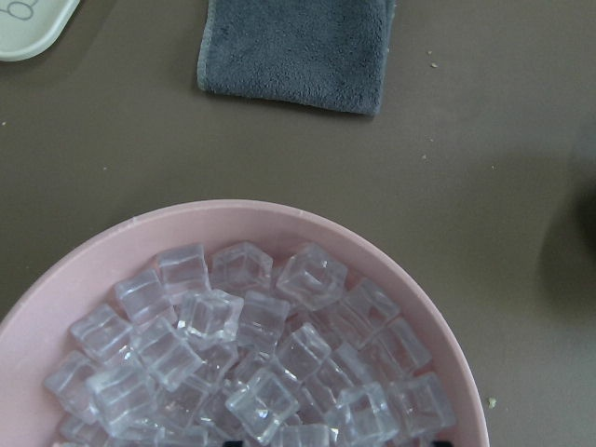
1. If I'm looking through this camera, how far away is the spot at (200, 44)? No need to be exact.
30 centimeters.
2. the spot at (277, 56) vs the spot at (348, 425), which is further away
The spot at (277, 56).
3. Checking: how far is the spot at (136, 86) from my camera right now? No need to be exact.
29 centimeters.
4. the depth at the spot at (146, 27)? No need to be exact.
30 centimeters.
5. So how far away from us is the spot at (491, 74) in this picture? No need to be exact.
30 centimeters.
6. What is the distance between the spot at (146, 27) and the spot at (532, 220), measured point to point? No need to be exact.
29 centimeters.
